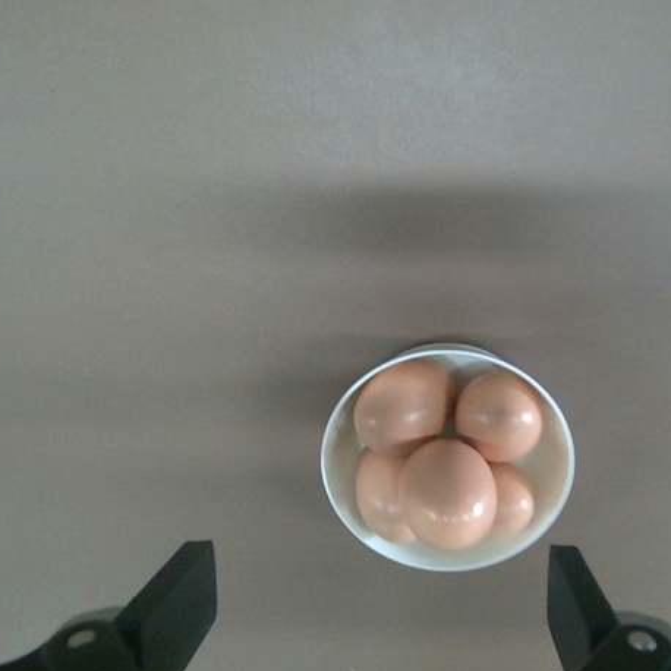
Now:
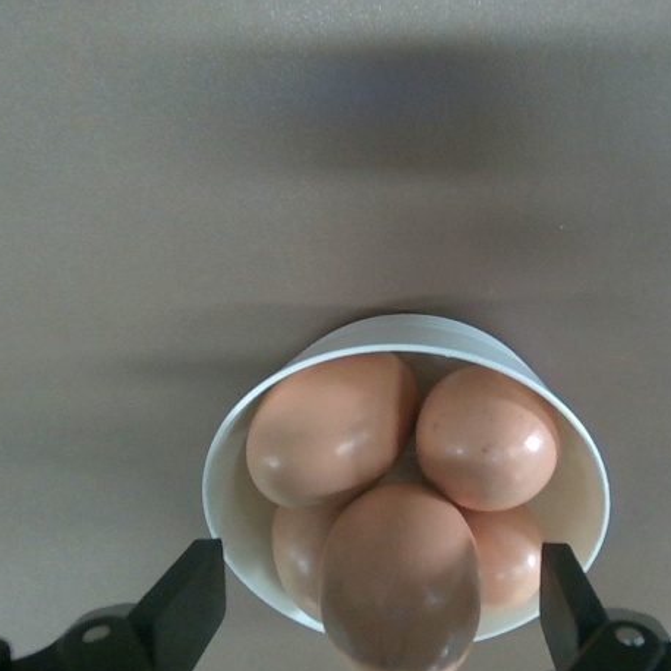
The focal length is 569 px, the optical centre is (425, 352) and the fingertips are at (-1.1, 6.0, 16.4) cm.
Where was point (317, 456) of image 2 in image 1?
[398, 418]
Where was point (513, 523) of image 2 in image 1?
[513, 473]
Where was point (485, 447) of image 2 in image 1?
[500, 416]
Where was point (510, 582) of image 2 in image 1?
[510, 514]
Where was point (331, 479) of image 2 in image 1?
[406, 433]
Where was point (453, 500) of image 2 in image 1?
[478, 450]
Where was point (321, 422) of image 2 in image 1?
[401, 398]
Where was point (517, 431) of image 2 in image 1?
[519, 407]
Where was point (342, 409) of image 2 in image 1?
[413, 391]
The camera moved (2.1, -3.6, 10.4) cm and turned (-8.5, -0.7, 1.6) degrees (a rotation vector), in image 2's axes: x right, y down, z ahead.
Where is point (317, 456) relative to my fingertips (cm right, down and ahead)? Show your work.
Match in image 1: (398, 418)
Lens distortion: small
Without the rotation = (398, 418) rotated by (8.5, 0.7, -1.6) degrees = (406, 334)
Disparity in y = 334 − 456 = -122 px
Pixels from centre = 334 − 352 = -18 px
Depth = (focal length × move down − pixels from centre × move ahead) ÷ disparity = (569 × (-3.6) − (-18) × 10.4) ÷ (-122) = (-2048.4 − (-187.2)) ÷ (-122) = -1861.2 ÷ (-122) = 15.3 cm
Right of the camera = (x − centre x) × depth ÷ focal length = (317 − 425) × 15.3 ÷ 569 = -2.9 cm
Down from the camera = (y − centre y) × depth ÷ focal length = (456 − 352) × 15.3 ÷ 569 = 2.8 cm
From the fingertips = (right, down, depth) − fingertips = (-2.9, 2.8, 15.3) − (-1.1, 6.0, 16.4) = (-1.8, -3.2, -1.1) cm
Between the fingers? no
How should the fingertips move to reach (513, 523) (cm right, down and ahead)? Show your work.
Match in image 1: (513, 473)
Lens distortion: small
Without the rotation = (513, 473) rotated by (8.5, 0.7, -1.6) degrees = (520, 384)
Disparity in y = 384 − 523 = -139 px
Pixels from centre = 384 − 352 = 32 px
Depth = (focal length × move down − pixels from centre × move ahead) ÷ disparity = (569 × (-3.6) − 32 × 10.4) ÷ (-139) = (-2048.4 − 332.8) ÷ (-139) = -2381.2 ÷ (-139) = 17.1 cm
Right of the camera = (x − centre x) × depth ÷ focal length = (513 − 425) × 17.1 ÷ 569 = 2.6 cm
Down from the camera = (y − centre y) × depth ÷ focal length = (523 − 352) × 17.1 ÷ 569 = 5.1 cm
From the fingertips = (right, down, depth) − fingertips = (2.6, 5.1, 17.1) − (-1.1, 6.0, 16.4) = (3.7, -0.9, 0.7) cm
Between the fingers? maybe
